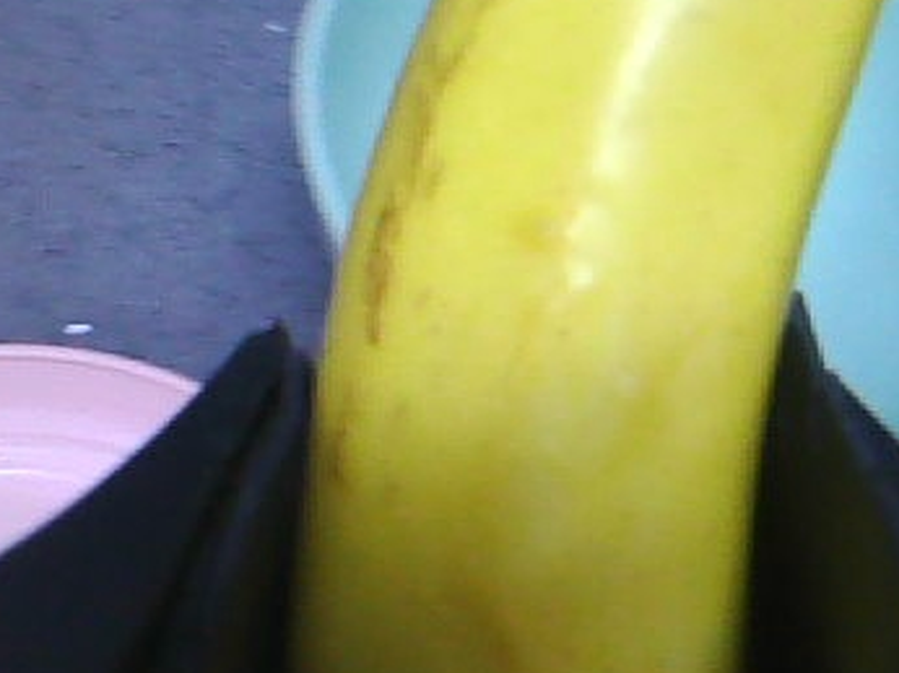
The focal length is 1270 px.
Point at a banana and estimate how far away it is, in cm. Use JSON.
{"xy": [570, 255], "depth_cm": 9.7}
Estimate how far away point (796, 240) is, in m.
0.109
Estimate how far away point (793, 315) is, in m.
0.119
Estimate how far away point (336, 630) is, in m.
0.101
